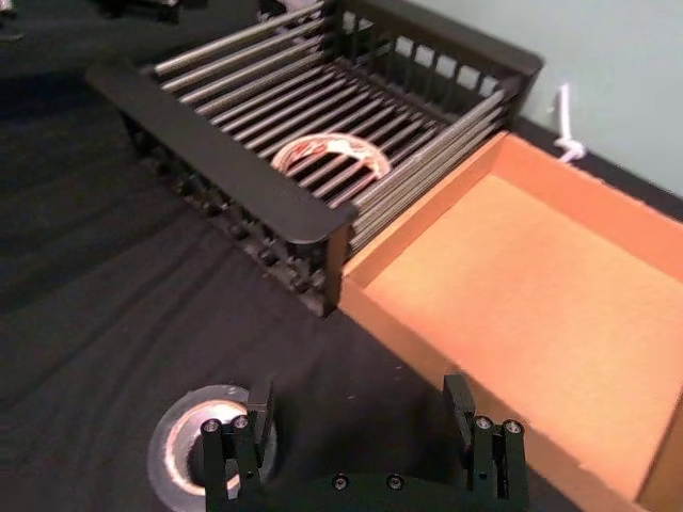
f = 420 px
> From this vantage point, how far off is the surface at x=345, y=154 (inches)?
13.8
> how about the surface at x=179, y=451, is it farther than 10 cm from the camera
Yes.
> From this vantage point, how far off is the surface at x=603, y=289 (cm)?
29.6
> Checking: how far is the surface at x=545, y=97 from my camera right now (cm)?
41.1
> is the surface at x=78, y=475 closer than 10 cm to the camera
No.
